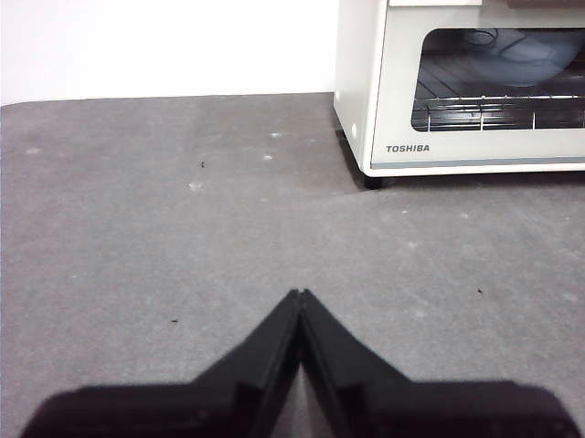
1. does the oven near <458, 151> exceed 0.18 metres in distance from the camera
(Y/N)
Y
